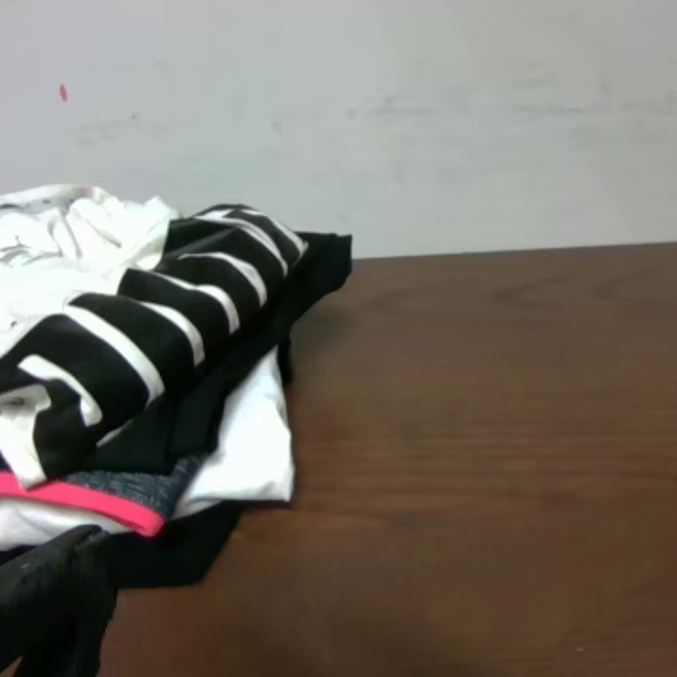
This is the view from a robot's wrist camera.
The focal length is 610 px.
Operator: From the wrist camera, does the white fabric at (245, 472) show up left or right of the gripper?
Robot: Left
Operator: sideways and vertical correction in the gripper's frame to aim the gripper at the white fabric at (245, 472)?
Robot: 3.1 in to the left, 4.7 in down
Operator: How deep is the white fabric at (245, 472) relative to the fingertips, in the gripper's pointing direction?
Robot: 6.7 in
